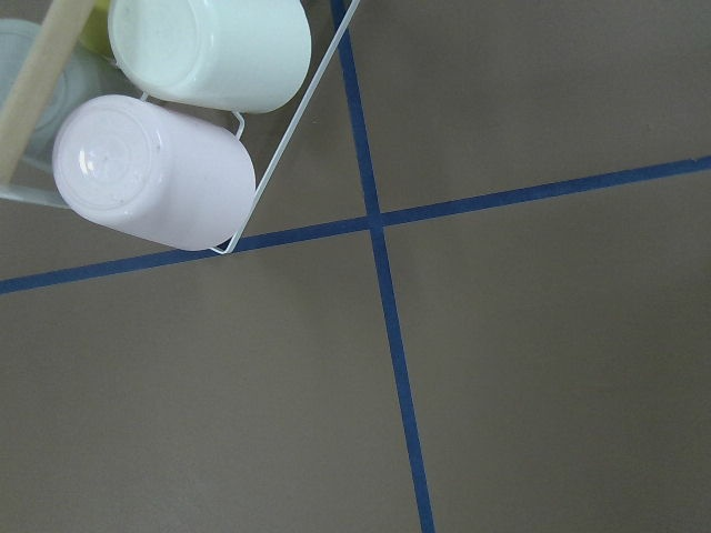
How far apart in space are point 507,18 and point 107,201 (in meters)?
0.303

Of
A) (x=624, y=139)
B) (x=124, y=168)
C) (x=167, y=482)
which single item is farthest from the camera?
(x=167, y=482)

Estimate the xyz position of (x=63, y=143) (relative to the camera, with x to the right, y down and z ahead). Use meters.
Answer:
(-0.129, -0.056, 0.228)

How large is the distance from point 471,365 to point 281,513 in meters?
0.184

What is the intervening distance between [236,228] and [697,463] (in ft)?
1.227

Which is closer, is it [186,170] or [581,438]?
[186,170]

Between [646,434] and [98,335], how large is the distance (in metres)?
0.418

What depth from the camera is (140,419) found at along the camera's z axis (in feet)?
1.299

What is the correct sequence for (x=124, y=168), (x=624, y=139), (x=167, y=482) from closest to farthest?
(x=124, y=168) → (x=624, y=139) → (x=167, y=482)

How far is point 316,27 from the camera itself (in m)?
0.376

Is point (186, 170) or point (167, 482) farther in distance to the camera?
point (167, 482)

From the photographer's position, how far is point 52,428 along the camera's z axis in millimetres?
399

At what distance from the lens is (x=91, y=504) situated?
1.314 ft

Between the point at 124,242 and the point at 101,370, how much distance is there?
0.100 metres

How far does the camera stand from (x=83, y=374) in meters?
0.396

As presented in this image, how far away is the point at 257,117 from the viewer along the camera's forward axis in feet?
1.249

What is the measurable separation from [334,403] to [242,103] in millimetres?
227

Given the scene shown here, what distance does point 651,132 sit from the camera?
0.372 m

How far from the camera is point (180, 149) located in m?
0.233

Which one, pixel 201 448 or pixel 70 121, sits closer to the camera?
pixel 70 121

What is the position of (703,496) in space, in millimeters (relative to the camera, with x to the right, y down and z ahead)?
(260, 170, 384)

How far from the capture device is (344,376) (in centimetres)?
38.9

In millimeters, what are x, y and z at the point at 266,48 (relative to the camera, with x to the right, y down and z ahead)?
(-44, -109, 254)
